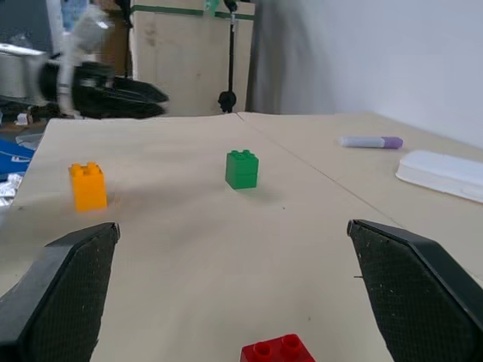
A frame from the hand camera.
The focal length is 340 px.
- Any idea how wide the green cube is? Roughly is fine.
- 0.04 m
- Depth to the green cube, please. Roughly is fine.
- 0.40 m
